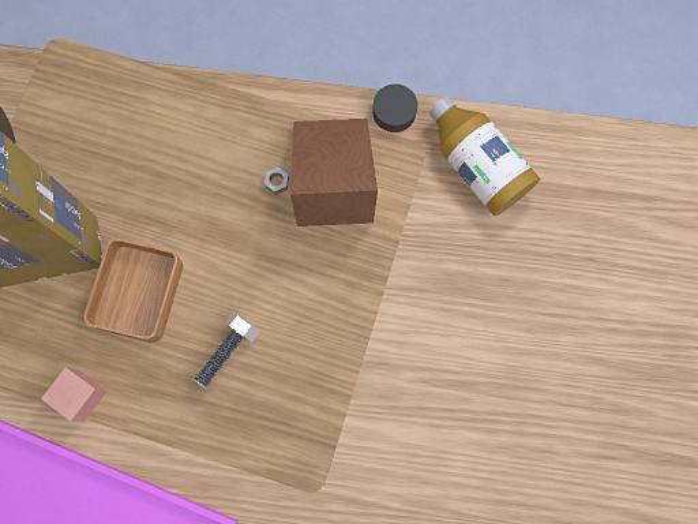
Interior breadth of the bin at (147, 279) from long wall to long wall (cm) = 7.5 centimetres
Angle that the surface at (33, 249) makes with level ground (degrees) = 90 deg
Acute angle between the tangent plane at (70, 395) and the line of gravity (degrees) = 90 deg
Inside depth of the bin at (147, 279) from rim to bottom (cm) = 2.7 centimetres
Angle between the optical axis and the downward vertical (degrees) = 14 deg
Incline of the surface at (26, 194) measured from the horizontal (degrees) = 90 deg
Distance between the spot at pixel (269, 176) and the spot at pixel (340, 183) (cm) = 12.7 centimetres
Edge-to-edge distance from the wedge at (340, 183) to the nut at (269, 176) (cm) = 0.8 centimetres
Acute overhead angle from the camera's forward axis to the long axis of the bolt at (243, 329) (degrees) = 35 deg
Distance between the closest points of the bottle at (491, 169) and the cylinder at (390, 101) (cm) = 1.6 centimetres
